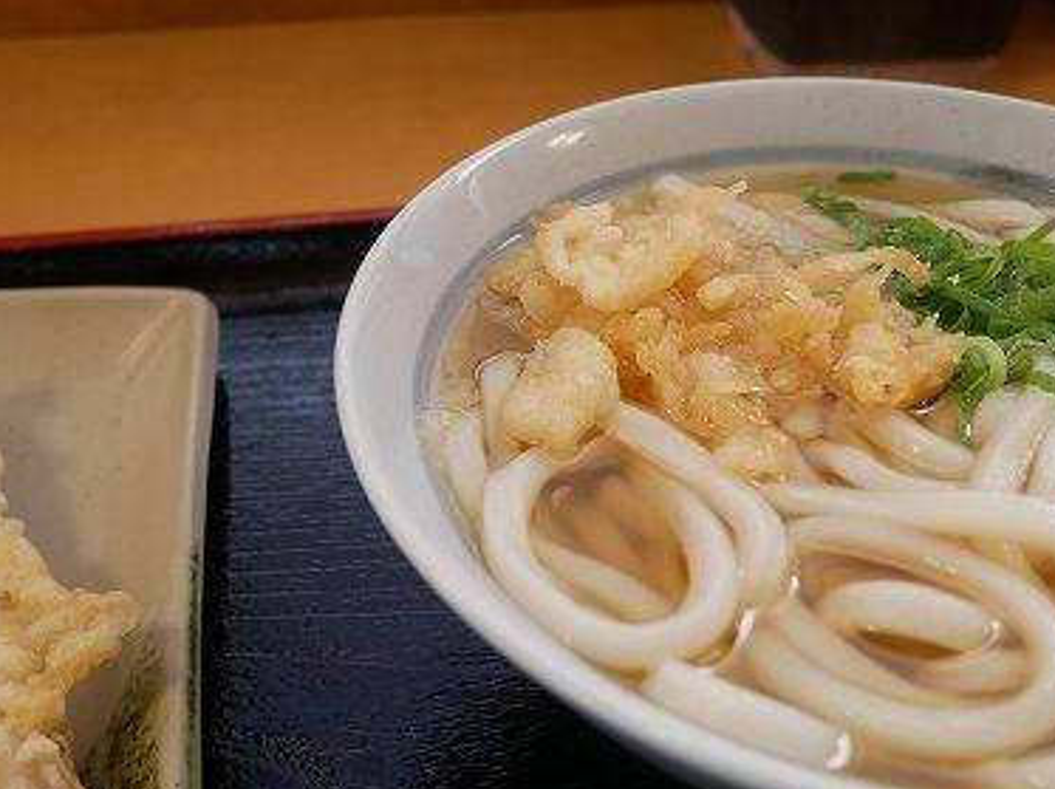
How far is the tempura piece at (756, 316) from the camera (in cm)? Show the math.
Edge pixels: (506, 400), (963, 349)
Actual span ≈ 9.1 cm
Apparent span = sqrt((963 - 506)^2 + (400 - 349)^2) = 460 px
Focal length ≈ 1440 px
Depth = focal length * actual span / apparent span = 1440 * 9.1 / 460 = 28.5 cm
